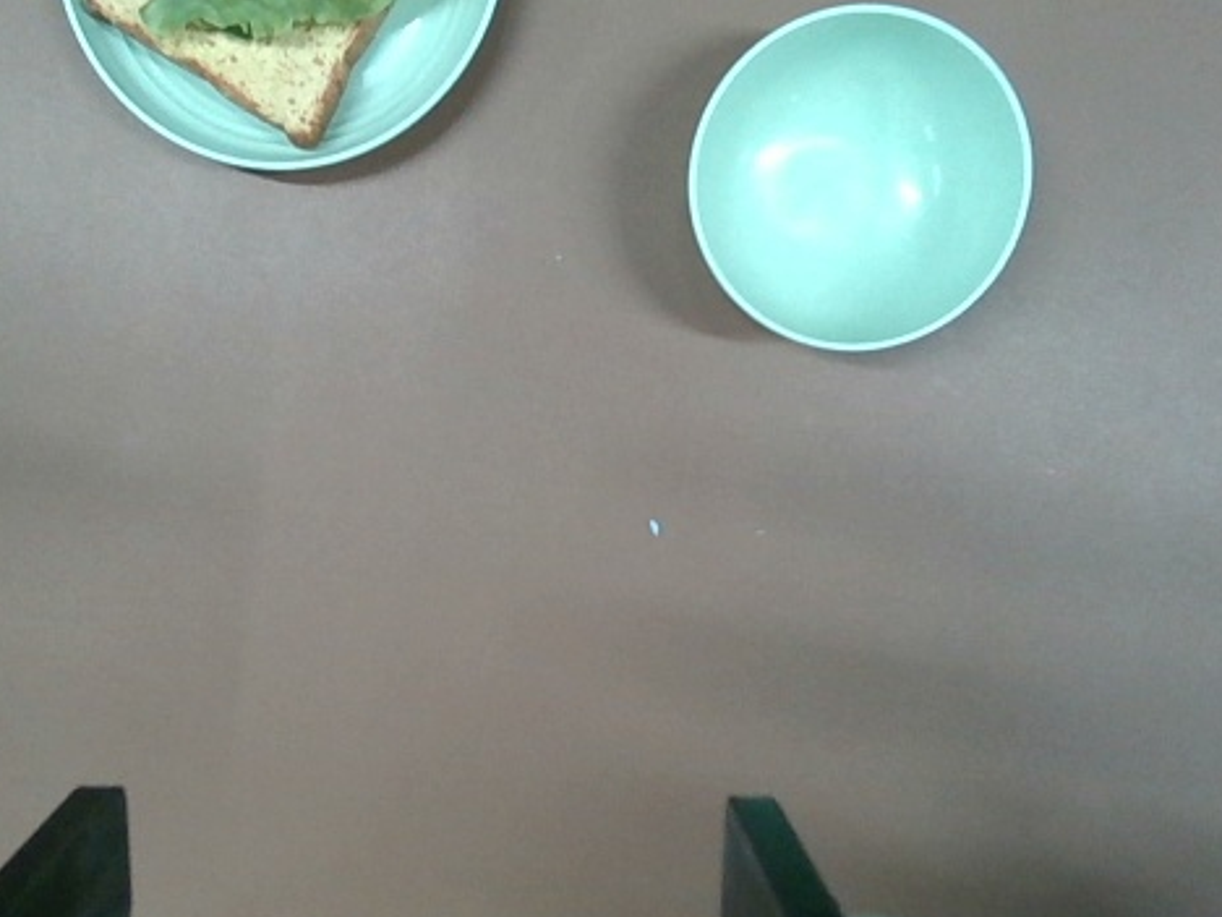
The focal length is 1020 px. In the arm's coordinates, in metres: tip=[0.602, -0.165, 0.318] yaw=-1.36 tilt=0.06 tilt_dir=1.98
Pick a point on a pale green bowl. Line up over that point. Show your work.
Pale green bowl: at (862, 150)
Where the gripper would land: (509, 531)
Error right in the picture ≈ 0.158 m
Error up in the picture ≈ 0.170 m
Picture right, in the arm's axes = (cos(yaw), sin(yaw)) = (cos(-1.36), sin(-1.36)) = (0.209, -0.978)
Picture up, in the arm's axes = (-sin(yaw), cos(yaw)) = (0.978, 0.209)
Move = error right * picture right + error up * picture up = 0.158 * (0.209, -0.978) + 0.170 * (0.978, 0.209) = (0.199, -0.119) m
New position = tip + move = (0.602, -0.165) + (0.199, -0.119) = (0.801, -0.284) m
Length of the move = sqrt(0.199^2 + (-0.119)^2) = 0.232 m
Lined up before moving (within 0.02 m)? 0.232 >= 0.02, so no
